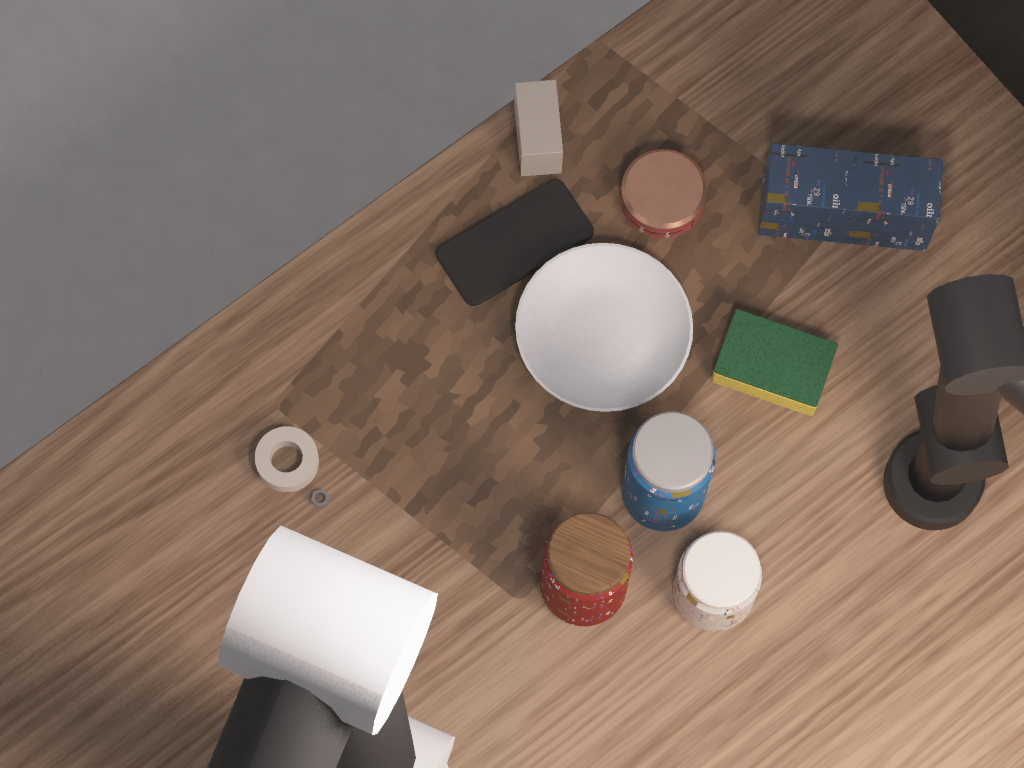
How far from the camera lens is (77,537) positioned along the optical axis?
2751 mm

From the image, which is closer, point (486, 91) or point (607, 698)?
point (607, 698)

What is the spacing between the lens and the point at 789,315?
9.273 feet

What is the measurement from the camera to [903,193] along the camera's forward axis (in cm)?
276.7

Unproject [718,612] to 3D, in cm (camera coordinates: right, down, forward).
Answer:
(19.3, 21.4, 265.4)

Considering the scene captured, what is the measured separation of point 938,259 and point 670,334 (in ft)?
0.93

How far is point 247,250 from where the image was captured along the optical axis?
3.83 meters

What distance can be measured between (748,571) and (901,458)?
0.21 meters

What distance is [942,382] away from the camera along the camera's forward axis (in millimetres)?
2417

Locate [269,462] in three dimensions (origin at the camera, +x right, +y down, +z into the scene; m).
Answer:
(-0.235, 0.076, 2.756)

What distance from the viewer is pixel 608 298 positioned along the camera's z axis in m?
2.83

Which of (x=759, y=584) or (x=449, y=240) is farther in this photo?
(x=449, y=240)

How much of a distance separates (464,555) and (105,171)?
1300 mm

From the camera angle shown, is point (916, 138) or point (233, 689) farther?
point (916, 138)

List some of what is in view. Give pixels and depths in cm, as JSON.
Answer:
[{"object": "bowl", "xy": [604, 327], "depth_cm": 281.6}, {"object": "block", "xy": [538, 128], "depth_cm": 282.0}]

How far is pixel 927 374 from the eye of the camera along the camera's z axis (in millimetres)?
2810

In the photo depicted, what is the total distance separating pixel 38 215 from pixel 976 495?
158.3 centimetres

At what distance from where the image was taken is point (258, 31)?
3921 mm
